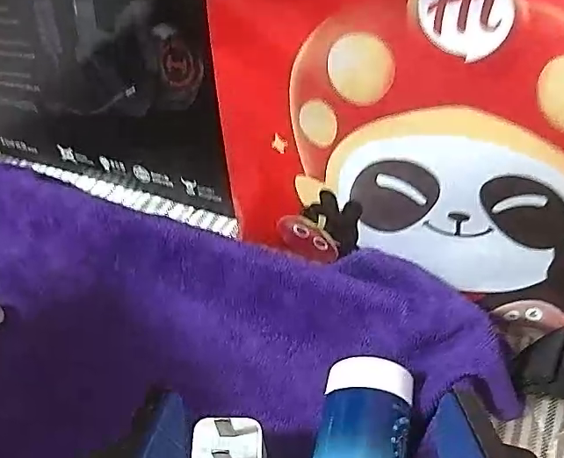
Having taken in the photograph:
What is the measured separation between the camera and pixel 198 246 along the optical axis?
0.838 feet

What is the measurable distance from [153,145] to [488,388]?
21.6 centimetres

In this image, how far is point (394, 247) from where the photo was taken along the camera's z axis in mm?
238

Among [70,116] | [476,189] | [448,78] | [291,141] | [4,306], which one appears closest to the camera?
[448,78]

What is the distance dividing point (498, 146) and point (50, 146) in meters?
0.284

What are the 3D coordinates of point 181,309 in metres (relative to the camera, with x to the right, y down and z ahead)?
(-0.050, 0.040, 0.263)

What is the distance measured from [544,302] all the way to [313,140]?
0.129 meters

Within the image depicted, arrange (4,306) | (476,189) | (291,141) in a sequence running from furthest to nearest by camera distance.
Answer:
(4,306)
(291,141)
(476,189)

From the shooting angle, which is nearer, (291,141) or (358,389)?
(358,389)

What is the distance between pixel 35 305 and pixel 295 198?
152 mm

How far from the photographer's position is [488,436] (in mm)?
88

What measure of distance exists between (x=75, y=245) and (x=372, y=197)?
0.164m

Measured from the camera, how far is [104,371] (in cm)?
24.2

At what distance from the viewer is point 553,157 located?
7.06 inches

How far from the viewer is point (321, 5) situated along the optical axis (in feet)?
0.606

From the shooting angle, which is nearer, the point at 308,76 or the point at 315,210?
the point at 308,76

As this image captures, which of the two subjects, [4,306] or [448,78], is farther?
[4,306]

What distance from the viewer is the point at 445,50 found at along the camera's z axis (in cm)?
17.5

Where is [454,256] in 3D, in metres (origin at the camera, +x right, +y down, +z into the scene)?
(0.076, 0.012, 0.229)

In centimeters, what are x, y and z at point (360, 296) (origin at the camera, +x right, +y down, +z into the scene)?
(3.4, 2.9, 22.9)

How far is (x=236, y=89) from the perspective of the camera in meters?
0.229

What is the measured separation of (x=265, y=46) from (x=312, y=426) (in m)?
0.159

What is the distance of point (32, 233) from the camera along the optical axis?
0.956 feet
